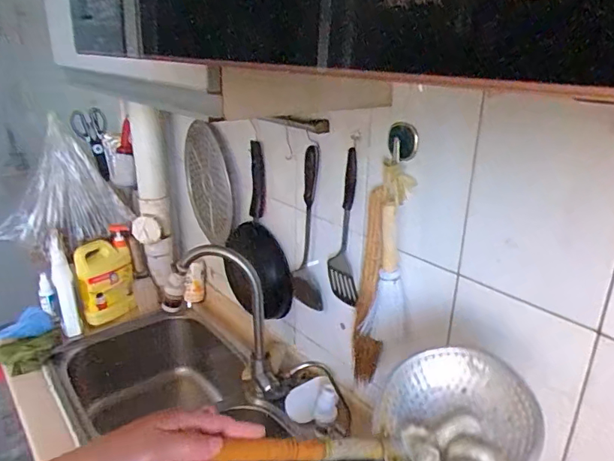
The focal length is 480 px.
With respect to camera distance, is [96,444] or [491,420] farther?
[491,420]

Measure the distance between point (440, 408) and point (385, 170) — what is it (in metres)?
0.375

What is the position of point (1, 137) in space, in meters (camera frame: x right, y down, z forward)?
(-0.780, -0.239, 1.223)

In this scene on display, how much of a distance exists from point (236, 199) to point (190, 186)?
17.3 cm

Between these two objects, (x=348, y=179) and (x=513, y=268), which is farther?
(x=348, y=179)

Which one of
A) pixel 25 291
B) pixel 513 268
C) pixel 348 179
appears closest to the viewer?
pixel 513 268

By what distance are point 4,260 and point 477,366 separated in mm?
1202

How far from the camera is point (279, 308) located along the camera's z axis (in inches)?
44.22

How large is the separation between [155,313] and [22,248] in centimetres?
37.2

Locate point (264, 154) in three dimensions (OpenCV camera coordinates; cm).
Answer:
(-9.2, -16.5, 103.7)

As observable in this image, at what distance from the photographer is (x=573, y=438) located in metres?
0.652

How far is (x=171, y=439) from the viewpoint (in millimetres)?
400

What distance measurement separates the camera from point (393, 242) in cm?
80.7

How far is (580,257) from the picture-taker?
0.593 m

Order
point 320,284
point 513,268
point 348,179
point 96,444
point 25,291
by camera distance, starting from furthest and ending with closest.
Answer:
1. point 25,291
2. point 320,284
3. point 348,179
4. point 513,268
5. point 96,444

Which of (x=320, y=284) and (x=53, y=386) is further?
(x=53, y=386)

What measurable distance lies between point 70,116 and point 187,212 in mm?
417

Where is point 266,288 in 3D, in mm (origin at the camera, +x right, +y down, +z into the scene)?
(-95, 138, 1135)

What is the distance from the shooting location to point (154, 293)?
1.339 metres

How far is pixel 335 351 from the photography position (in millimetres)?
1027

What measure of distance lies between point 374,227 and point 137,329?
78.4 cm

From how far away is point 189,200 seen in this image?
1288 mm

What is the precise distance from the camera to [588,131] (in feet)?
1.756
